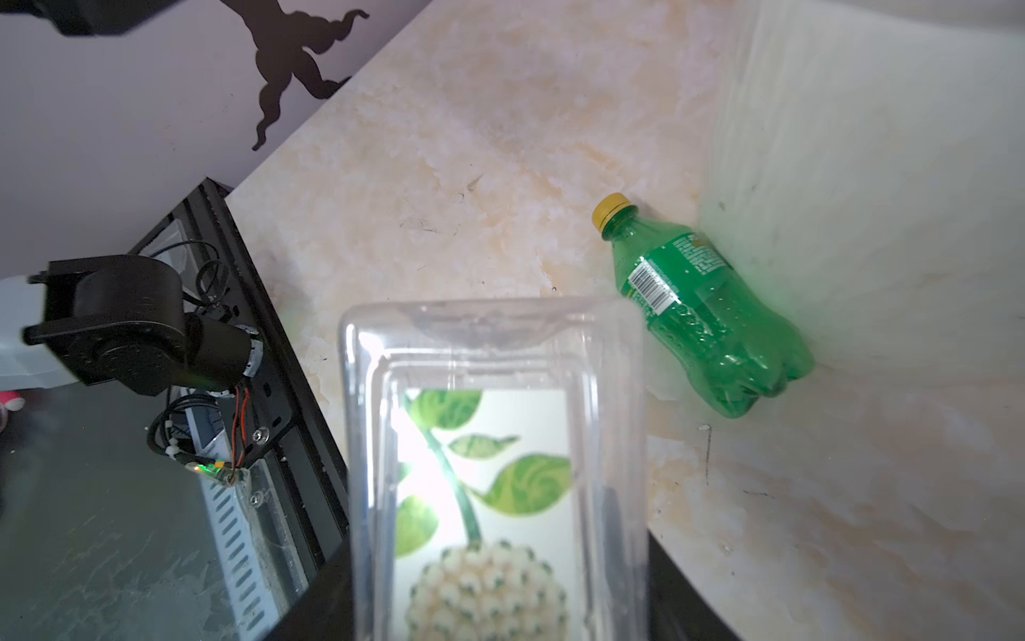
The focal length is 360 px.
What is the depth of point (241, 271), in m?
0.434
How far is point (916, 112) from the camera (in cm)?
9.5
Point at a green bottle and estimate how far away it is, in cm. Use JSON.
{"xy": [738, 348], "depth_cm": 20.4}
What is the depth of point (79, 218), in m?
0.477
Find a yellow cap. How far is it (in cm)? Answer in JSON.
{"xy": [614, 203], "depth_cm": 26.5}
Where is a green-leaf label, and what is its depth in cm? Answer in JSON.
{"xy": [414, 519], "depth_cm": 6.3}
